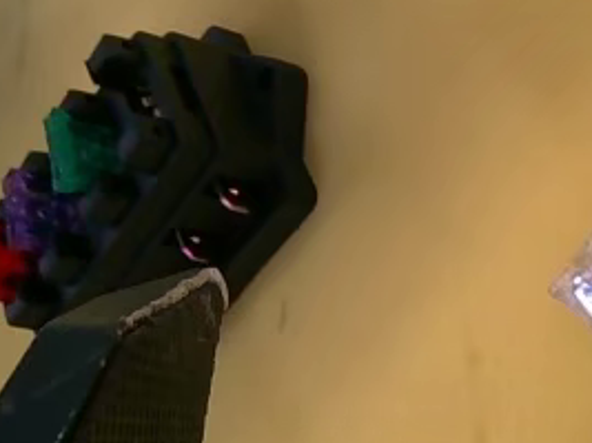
i need the depth for pixel (431, 406) 13 centimeters.
Along the viewing direction, how far away is pixel (437, 222)? 14 centimeters.
Is pixel (280, 180) less than 10 centimeters from the camera? (Y/N) N.
Farther one, pixel (448, 324) or pixel (165, 388)? Pixel (448, 324).
What's the camera's distance to pixel (548, 371)? 12 centimeters.
From the camera, how far is pixel (493, 91)? 13 centimeters.
From pixel (493, 91), how far is pixel (548, 371)? 4 centimeters.
